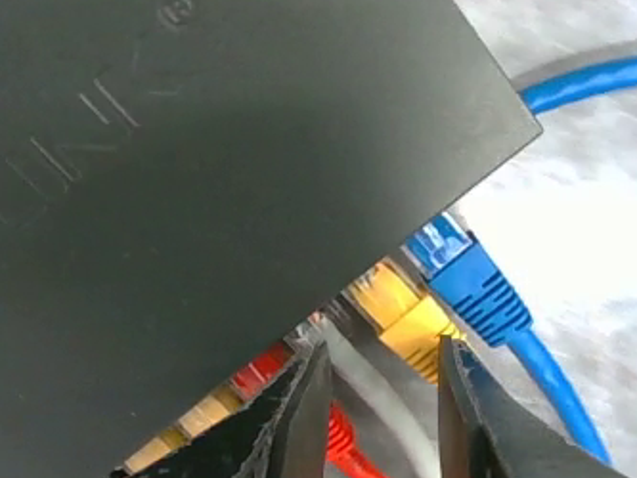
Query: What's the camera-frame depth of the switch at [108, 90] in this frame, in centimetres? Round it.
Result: 12 centimetres from the camera.
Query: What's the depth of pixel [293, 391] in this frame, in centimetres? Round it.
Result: 11 centimetres from the camera.
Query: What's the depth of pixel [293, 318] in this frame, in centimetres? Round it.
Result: 13 centimetres from the camera.
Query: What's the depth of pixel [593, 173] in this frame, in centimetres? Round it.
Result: 16 centimetres from the camera.
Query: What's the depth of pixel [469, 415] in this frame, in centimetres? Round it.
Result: 10 centimetres from the camera.
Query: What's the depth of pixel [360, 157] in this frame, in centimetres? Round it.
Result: 12 centimetres from the camera.
